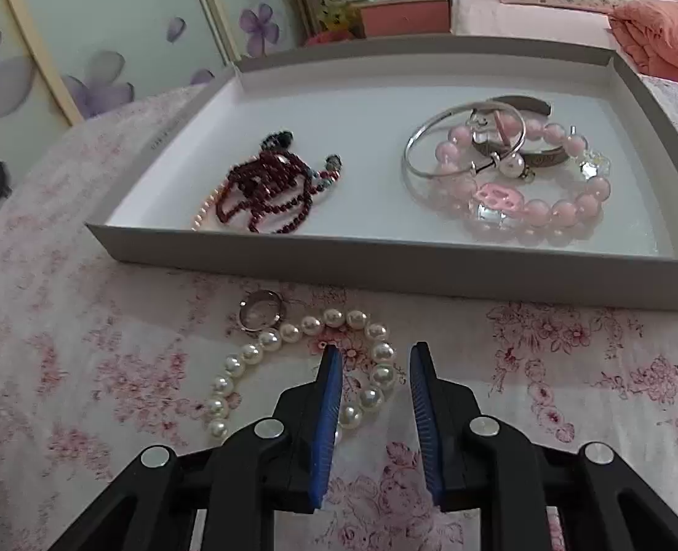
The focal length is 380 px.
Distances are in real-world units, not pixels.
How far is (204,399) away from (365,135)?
0.578 ft

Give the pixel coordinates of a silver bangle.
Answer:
(426, 137)

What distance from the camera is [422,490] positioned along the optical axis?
0.106 meters

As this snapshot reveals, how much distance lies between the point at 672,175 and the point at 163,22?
4.775ft

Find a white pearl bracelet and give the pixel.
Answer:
(279, 340)

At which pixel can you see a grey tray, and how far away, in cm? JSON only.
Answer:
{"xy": [408, 266], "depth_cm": 13.3}

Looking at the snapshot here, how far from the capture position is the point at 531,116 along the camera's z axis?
7.92 inches

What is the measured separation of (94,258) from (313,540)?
9.01 inches

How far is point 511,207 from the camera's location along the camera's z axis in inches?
6.02

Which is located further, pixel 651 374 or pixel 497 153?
pixel 497 153

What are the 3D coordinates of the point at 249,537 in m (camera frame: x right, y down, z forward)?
(-0.016, 0.043, 0.051)

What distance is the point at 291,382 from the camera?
0.142 meters

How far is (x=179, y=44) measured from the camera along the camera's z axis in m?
1.118

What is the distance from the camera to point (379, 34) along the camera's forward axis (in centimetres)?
161.2

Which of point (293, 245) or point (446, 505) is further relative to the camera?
point (293, 245)

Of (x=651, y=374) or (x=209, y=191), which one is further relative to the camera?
(x=209, y=191)

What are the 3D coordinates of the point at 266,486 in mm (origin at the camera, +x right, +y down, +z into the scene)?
(-15, 42, 67)

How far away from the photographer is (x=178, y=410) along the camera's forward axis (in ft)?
0.477

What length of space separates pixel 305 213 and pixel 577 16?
1.558m

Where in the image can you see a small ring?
(260,309)

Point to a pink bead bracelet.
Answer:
(537, 211)

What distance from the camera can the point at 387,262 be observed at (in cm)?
13.4

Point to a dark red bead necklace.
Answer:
(269, 193)
